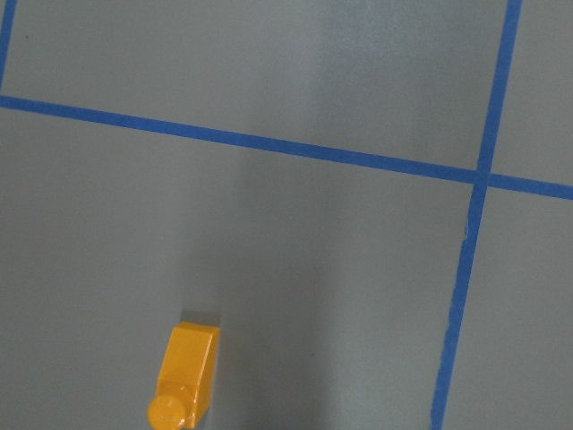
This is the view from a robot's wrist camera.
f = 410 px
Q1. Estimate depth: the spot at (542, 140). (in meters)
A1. 0.297 m

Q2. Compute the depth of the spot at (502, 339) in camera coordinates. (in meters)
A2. 0.300 m

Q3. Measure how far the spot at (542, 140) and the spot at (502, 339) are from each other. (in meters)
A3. 0.147 m

